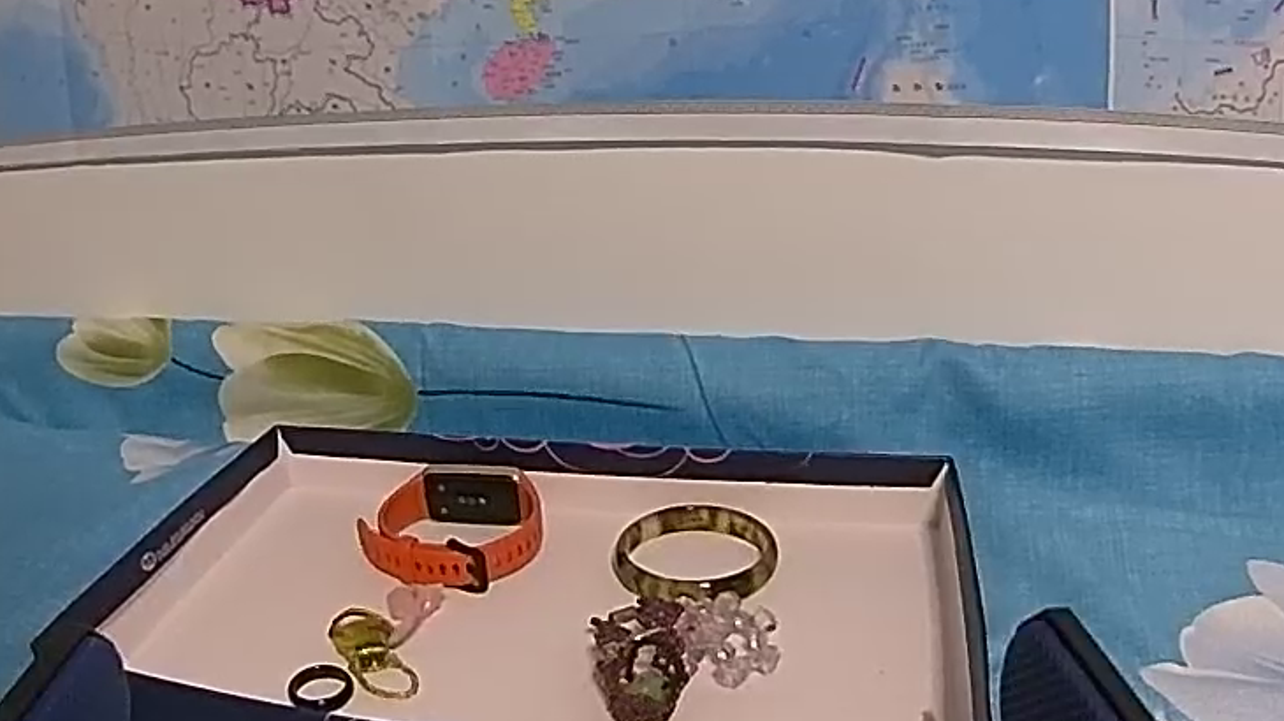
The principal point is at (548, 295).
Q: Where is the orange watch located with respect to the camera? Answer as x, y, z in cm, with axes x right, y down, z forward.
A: (-2.9, 6.9, 43.9)
